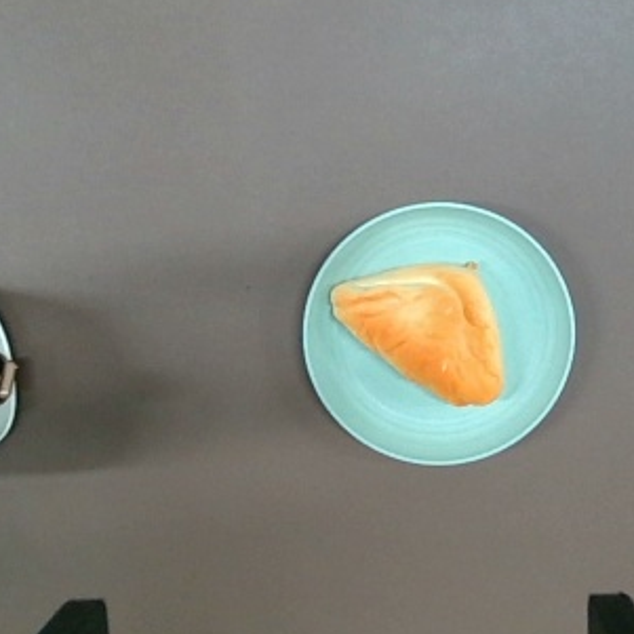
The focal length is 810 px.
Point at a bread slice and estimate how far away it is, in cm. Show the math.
Location: (424, 319)
Endpoints: (373, 350), (497, 325)
Size in pixels = sqrt((497 - 373)^2 + (350 - 325)^2) = 126 px
Actual size ≈ 9.2 cm
Distance = focal length * actual size / size in pixels = 810 * 9.2 / 126 = 59.1 cm
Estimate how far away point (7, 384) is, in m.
0.591
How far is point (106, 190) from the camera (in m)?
0.599
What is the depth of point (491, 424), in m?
0.620
